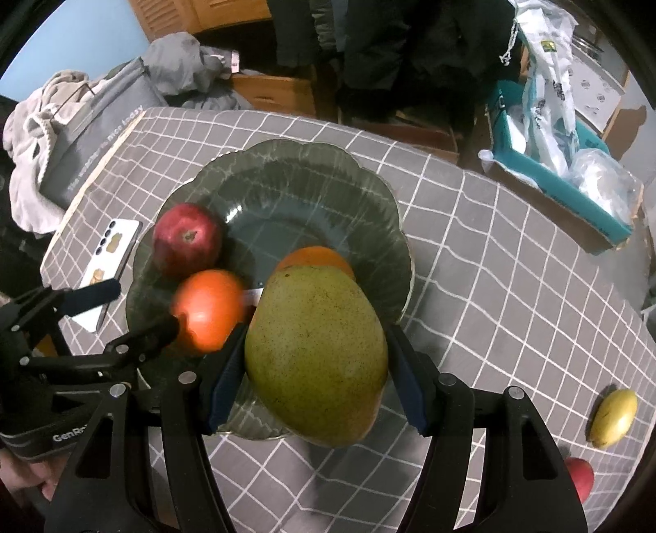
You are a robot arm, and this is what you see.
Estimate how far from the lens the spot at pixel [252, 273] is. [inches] 8.8 inches
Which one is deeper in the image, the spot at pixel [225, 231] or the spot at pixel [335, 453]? the spot at pixel [225, 231]
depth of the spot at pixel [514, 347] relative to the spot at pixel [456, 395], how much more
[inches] 3.9 inches
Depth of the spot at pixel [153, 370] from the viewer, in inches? 6.2 inches
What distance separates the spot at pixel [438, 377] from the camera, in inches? 2.8 inches
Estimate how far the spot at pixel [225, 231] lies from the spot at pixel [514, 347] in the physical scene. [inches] 11.5 inches
